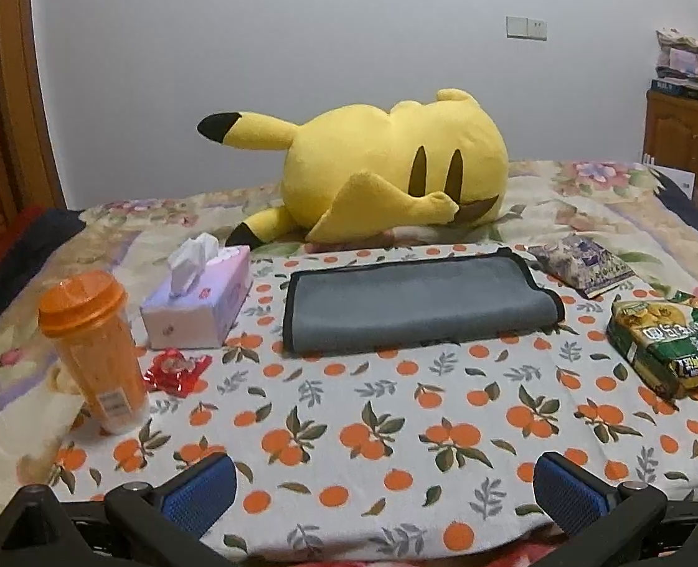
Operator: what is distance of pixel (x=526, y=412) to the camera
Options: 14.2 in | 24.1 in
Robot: 14.2 in
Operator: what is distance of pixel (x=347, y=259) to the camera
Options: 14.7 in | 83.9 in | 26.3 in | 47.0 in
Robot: 26.3 in
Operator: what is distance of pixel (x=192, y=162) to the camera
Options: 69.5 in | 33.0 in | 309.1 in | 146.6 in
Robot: 69.5 in
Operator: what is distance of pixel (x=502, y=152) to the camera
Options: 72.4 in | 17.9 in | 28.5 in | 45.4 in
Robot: 28.5 in
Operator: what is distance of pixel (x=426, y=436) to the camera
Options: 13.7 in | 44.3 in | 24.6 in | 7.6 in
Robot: 13.7 in
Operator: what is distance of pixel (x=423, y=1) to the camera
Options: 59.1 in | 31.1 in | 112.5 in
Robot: 59.1 in
